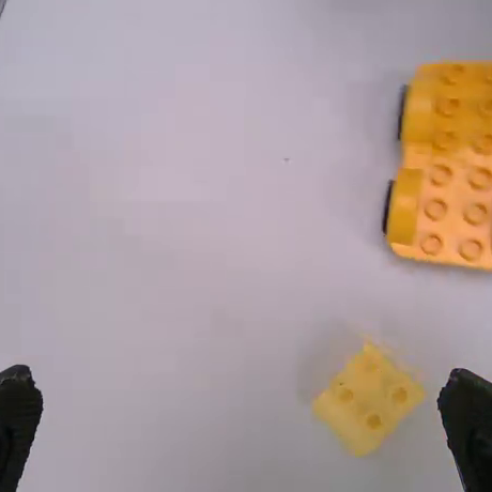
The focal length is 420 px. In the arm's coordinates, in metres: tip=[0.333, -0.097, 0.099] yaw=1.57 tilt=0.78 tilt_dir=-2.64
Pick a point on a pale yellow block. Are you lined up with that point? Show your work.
Pale yellow block: pixel (369, 398)
Going straight down, the gripper lands at: (350, 355)
Gap right in the image ~ 0.011 m
Gap up in the image ~ -0.018 m
Image right, in the arm's axes = (cos(yaw), sin(yaw)) = (cos(1.57), sin(1.57)) = (0.001, 1.000)
Image up, in the arm's axes = (-sin(yaw), cos(yaw)) = (-1.000, 0.001)
Move = gap right * image right + gap up * image up = 0.011 * (0.001, 1.000) + (-0.018) * (-1.000, 0.001) = (0.018, 0.011) m
Target = tip + move = (0.333, -0.097) + (0.018, 0.011) = (0.351, -0.086) m
Length of the move = sqrt(0.018**2 + 0.011**2) = 0.021 m
Lined up (within 0.02 m)? 0.021 >= 0.02, so no
